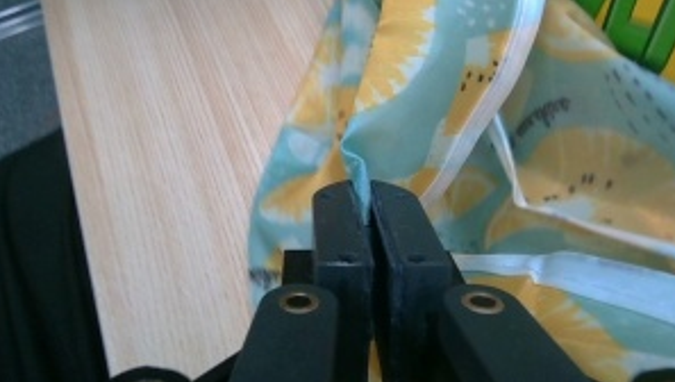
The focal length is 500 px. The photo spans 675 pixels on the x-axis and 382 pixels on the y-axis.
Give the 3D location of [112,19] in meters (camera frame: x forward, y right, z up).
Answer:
(0.205, -0.096, 0.073)

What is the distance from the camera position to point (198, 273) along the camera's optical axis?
0.490 feet

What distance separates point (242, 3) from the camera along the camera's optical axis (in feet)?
0.668

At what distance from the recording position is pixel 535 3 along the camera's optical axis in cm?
10.1

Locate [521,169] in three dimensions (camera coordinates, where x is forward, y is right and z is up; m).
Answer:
(0.133, 0.049, 0.006)

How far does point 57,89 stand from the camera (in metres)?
0.189

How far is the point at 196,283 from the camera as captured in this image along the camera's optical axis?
148mm

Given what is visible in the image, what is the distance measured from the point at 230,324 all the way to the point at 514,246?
0.080 m

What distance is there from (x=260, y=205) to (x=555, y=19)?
3.64 inches

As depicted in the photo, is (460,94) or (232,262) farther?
(232,262)

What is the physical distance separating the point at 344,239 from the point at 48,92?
112.3cm

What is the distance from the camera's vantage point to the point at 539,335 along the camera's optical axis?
0.063 metres

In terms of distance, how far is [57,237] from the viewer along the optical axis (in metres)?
0.229

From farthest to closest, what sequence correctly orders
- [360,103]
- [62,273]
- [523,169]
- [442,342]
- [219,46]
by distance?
[62,273] → [219,46] → [523,169] → [360,103] → [442,342]

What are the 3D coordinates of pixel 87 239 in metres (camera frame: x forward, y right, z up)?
(0.158, -0.082, -0.016)

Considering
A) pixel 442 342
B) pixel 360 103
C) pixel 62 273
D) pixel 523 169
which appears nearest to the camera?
pixel 442 342

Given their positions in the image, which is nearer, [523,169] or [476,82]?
[476,82]

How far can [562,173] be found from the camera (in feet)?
0.415

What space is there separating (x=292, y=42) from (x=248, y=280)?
9.7cm

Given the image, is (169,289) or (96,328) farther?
(96,328)

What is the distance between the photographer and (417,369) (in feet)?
0.260

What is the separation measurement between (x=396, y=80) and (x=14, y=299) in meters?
0.206

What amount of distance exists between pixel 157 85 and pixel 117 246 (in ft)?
0.216
